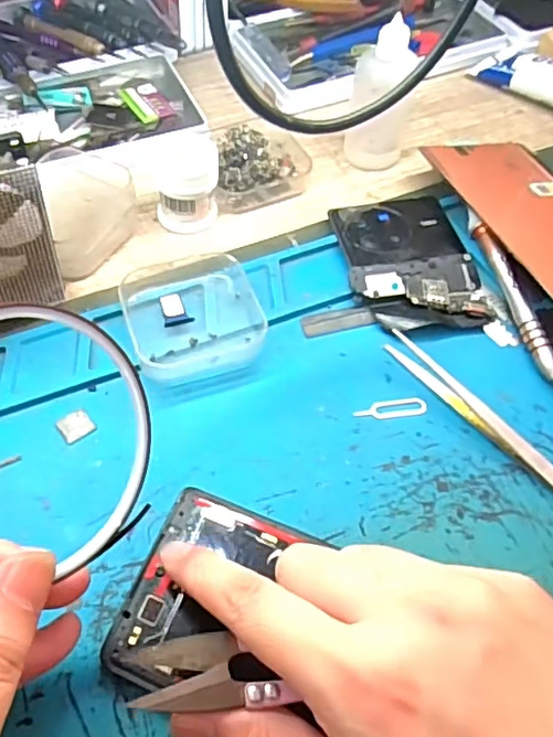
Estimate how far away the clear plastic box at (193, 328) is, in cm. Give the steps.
Edge pixels: (129, 337), (259, 302)
Actual size ~ 6.6 cm
Size in the image = sqrt((259 - 129)**2 + (337 - 302)**2) = 135 px
Focal length ~ 630 px
Distance from the camera = focal length * actual size / size in the image = 630 * 6.6 / 135 = 30.8 cm
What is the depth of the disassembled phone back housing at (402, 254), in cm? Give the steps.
Edge pixels: (329, 213), (494, 318)
Actual size ~ 10.2 cm
Size in the image = sqrt((494 - 329)**2 + (318 - 213)**2) = 196 px
Distance from the camera = focal length * actual size / size in the image = 630 * 10.2 / 196 = 32.8 cm
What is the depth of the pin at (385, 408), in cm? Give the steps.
Edge pixels: (353, 413), (427, 405)
Actual size ~ 3.3 cm
Size in the image = sqrt((427 - 353)**2 + (413 - 405)**2) = 74 px
Distance from the camera = focal length * actual size / size in the image = 630 * 3.3 / 74 = 28.1 cm
